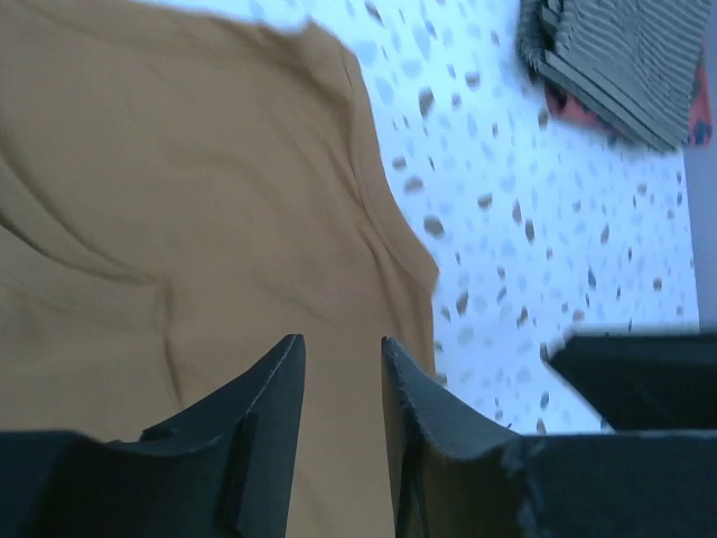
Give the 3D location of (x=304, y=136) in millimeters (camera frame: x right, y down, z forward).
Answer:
(-43, -94, 302)

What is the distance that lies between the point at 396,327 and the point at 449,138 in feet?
0.54

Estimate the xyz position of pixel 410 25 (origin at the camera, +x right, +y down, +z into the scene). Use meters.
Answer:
(0.036, -0.199, 0.349)

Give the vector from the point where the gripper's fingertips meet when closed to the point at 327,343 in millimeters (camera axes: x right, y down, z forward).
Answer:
(-19, 26, 165)

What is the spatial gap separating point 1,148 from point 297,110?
0.553 feet

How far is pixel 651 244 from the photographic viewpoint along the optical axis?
0.51 metres

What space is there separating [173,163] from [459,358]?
264mm

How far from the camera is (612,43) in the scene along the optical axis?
404 millimetres

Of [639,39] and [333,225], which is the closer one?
[333,225]

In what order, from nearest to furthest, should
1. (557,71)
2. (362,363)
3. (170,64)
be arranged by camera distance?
(170,64) < (362,363) < (557,71)

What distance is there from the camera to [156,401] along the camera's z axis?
0.856 feet

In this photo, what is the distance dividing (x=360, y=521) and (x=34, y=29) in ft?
1.23

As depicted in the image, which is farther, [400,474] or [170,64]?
[170,64]

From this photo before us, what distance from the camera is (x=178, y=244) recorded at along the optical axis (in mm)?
263

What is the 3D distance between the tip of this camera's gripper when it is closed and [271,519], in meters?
0.07

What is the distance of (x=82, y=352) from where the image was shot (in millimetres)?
244

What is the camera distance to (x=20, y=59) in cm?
23.1

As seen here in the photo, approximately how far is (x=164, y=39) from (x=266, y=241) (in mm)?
137

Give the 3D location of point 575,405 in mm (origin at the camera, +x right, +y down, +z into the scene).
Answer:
(213, 135, 440)

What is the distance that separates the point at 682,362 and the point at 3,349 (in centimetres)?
33.1

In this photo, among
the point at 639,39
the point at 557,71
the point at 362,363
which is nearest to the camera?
the point at 362,363

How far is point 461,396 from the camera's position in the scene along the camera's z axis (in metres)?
0.37

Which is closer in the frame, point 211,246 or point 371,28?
point 211,246

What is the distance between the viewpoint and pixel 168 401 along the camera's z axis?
264 mm

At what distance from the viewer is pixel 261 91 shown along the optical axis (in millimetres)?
289

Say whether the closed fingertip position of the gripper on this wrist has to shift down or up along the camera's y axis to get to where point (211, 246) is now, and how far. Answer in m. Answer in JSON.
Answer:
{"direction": "up", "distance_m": 0.041}

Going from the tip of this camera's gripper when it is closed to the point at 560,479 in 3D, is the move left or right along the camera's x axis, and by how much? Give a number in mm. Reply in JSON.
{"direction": "right", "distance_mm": 22}
